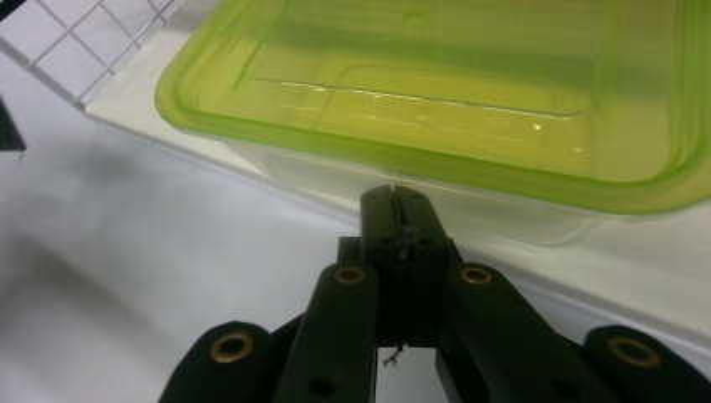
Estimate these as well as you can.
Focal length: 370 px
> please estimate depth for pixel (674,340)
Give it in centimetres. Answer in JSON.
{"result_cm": 10.2}
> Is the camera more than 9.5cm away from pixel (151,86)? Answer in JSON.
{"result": true}
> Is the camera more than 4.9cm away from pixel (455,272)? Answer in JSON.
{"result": true}
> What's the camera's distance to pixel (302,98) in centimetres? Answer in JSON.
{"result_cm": 17.6}
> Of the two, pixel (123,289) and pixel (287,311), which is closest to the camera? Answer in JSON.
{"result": "pixel (287,311)"}
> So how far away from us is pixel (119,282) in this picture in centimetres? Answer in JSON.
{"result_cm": 16.3}
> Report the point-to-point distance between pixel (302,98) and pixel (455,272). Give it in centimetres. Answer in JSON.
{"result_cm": 12.9}
